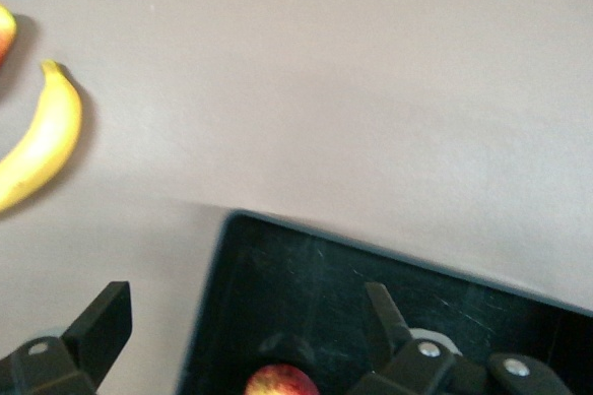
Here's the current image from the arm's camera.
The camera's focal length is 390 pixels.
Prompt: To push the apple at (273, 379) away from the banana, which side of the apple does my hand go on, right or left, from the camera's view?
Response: Left

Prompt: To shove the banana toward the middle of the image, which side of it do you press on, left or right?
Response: Left

